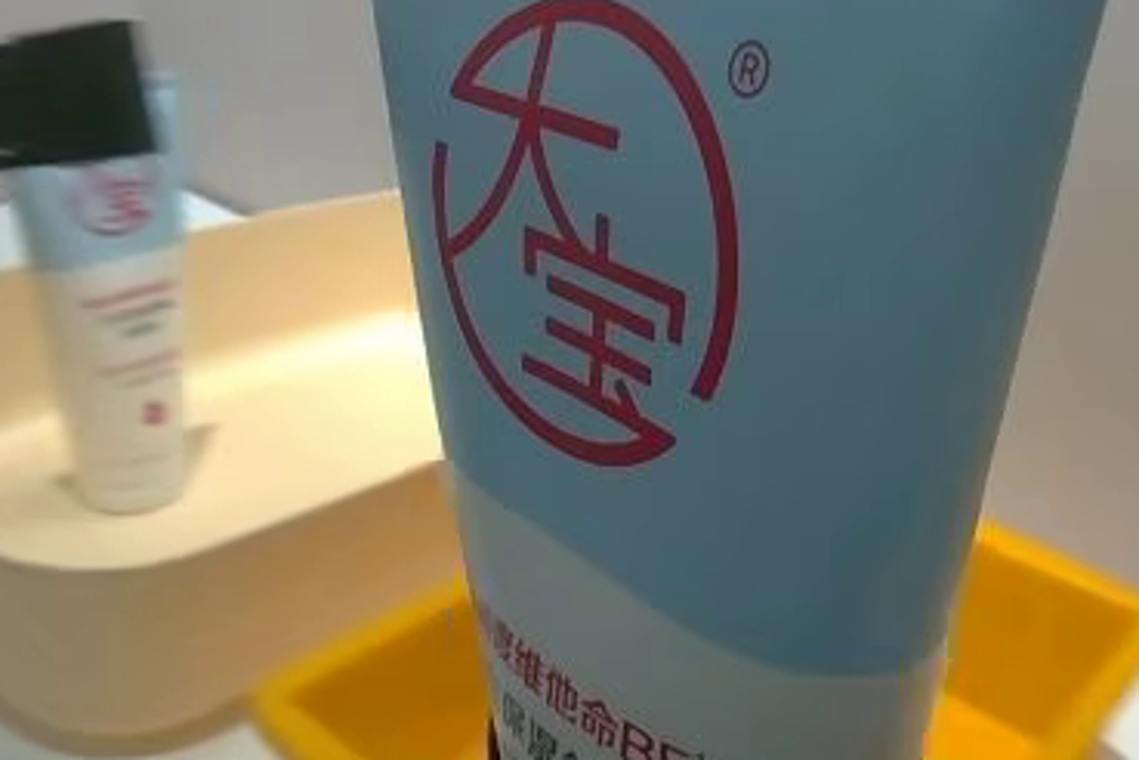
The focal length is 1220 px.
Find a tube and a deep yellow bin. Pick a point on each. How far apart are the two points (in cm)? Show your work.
Tube: pixel (97, 227), depth ≈ 45.9 cm
Deep yellow bin: pixel (1051, 637), depth ≈ 41.7 cm
Offset across the image ≈ 37.8 cm
Depth offset = 45.9 - 41.7 = 4.2 cm
Total distance = sqrt(offset across the image^2 + depth offset^2) = sqrt(37.8^2 + 4.2^2) = 38.0 cm
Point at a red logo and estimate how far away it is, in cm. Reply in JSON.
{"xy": [584, 384], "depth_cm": 9.5}
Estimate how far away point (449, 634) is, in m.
0.370
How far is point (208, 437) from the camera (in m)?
0.582
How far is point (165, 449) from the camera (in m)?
0.511
